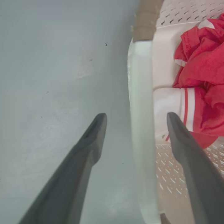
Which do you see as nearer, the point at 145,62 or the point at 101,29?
the point at 145,62

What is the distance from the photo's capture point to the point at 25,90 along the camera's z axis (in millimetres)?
251

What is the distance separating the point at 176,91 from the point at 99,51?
0.128 m

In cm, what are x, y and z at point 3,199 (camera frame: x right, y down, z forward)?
(-19.3, 15.8, 30.5)

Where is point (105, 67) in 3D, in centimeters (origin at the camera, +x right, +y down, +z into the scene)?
(-1.0, -6.9, 23.9)

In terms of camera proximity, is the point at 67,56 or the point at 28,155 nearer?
the point at 67,56

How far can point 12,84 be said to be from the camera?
0.249 m

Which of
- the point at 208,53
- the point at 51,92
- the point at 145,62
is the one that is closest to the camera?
the point at 145,62

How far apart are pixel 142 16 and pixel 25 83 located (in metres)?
0.218

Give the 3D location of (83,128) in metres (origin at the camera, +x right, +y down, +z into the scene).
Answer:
(-0.047, 0.027, 0.269)

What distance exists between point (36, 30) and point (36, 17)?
17 millimetres

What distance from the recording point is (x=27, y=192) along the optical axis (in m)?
0.300

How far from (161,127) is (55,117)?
6.61 inches

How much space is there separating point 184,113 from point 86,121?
15.7cm

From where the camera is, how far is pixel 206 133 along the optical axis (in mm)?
180

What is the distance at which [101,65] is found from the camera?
238 millimetres

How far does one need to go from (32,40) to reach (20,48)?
20mm

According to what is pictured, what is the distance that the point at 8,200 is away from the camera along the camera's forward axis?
1.001 feet

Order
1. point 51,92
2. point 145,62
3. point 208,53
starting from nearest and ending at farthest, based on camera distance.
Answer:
point 145,62, point 208,53, point 51,92

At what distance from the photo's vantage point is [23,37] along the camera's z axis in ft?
0.749

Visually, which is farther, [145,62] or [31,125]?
[31,125]

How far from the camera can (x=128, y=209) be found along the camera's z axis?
0.328 m

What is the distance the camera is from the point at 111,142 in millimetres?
275
